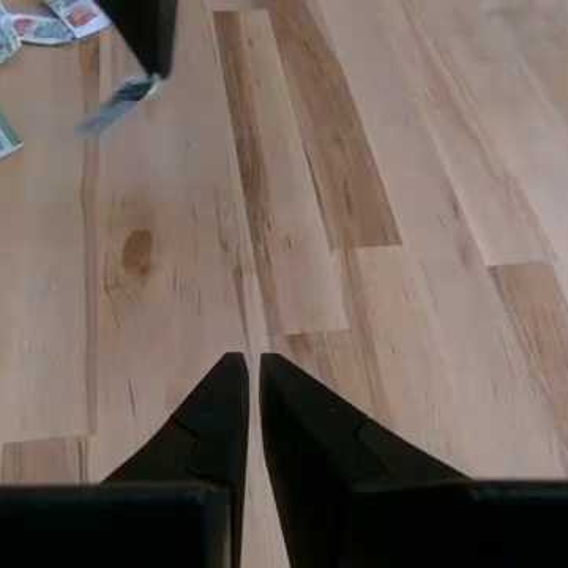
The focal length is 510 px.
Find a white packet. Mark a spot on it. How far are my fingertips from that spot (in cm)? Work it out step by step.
Where the fingertips would meet: at (263, 373), depth ~ 10.9 cm
White packet: at (40, 30), depth ~ 38.5 cm
Ahead = object depth - fingertip depth = 38.5 - 10.9 = 27.6 cm
Right of the fingertips ~ -14.2 cm
Down from the fingertips ~ -21.3 cm
Straight-line distance = sqrt(ahead**2 + right**2 + down**2) = sqrt(27.6**2 + (-14.2)**2 + (-21.3)**2) = 37.6 cm
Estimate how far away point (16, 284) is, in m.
0.280
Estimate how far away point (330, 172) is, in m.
0.325
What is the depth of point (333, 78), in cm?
36.9
